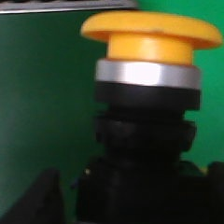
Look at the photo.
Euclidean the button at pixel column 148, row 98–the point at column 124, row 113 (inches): 0.3
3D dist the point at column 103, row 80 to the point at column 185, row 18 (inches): 1.0
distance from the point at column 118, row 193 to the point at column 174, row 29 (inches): 1.5
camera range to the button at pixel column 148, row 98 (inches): 4.1
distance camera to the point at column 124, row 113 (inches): 4.3
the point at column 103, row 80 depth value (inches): 4.3
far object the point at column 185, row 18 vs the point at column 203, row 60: point at column 203, row 60
